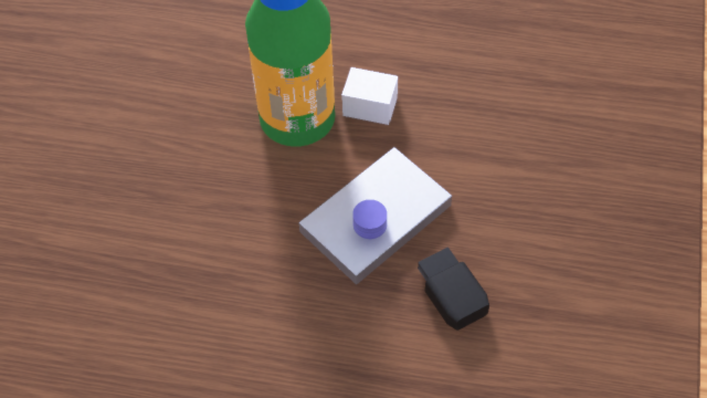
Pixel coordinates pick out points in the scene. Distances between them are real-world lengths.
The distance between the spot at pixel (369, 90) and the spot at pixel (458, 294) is 15 cm.
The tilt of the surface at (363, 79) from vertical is 90°.
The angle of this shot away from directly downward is 33°.
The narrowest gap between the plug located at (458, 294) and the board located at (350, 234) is 2 cm.
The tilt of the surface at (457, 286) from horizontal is 0°.
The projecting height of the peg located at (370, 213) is 1 cm.
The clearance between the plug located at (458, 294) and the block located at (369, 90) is 10 cm.
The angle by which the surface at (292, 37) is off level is 66°.
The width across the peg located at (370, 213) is 2 cm.
